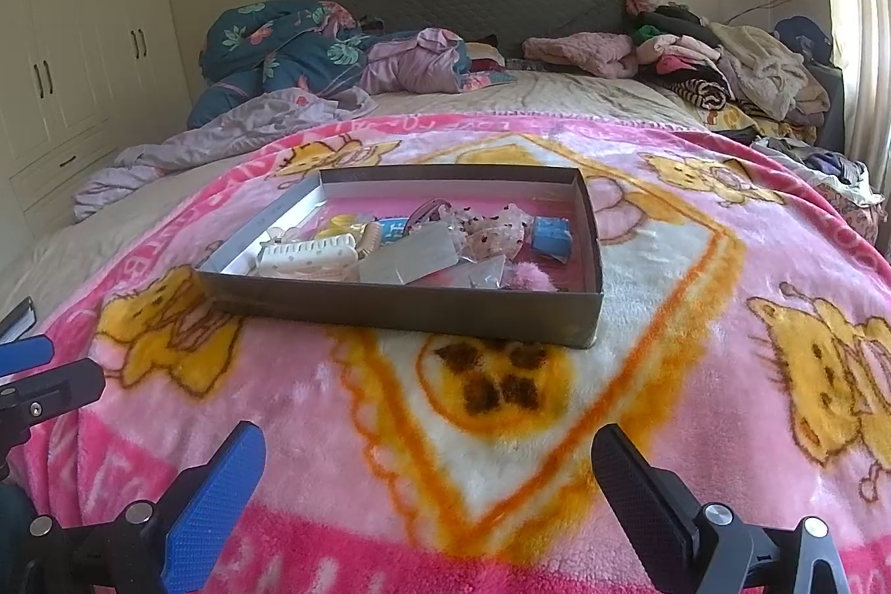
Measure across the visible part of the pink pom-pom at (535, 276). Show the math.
Physical size ≈ 2.7 cm
Opposite edges: (508, 274), (550, 278)
Apparent size = √((550 − 508)² + (278 − 274)²) = 42 px
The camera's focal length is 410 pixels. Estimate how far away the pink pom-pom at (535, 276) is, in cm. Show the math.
Distance from the camera = focal length × physical size ÷ apparent size = 410 × 2.7 ÷ 42 = 26.4 cm
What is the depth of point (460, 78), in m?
1.123
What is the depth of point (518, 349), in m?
0.245
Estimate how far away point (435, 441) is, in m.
0.207
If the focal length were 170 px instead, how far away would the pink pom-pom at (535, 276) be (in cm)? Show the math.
Distance from the camera = focal length × physical size ÷ apparent size = 170 × 2.7 ÷ 42 = 10.9 cm
